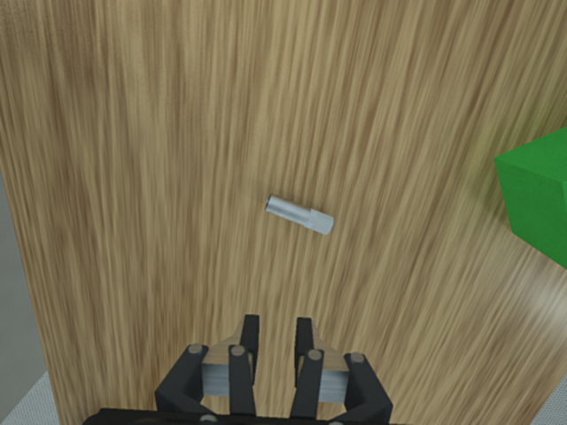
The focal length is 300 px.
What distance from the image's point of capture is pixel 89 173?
0.740ft

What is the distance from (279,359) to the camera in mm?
293

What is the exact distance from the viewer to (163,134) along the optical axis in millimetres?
213

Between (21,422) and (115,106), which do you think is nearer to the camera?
(115,106)

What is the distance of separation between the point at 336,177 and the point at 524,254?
0.164 m

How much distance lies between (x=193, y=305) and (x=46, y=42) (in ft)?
0.713

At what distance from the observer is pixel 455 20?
0.181 m

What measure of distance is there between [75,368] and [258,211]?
0.259 m

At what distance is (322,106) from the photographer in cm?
20.2

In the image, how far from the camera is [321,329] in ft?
0.907

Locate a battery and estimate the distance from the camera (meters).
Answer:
[299,213], 0.218 meters

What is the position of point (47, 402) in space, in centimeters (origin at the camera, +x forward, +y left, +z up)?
(153.6, 119.5, -96.2)

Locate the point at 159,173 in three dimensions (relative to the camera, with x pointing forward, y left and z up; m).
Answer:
(0.224, 0.091, 0.029)

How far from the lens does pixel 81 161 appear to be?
0.222 m

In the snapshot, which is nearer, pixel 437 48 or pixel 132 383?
pixel 437 48

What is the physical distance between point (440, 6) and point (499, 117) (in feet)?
0.263

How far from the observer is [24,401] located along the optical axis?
60.61 inches

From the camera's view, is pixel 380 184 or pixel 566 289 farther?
pixel 566 289
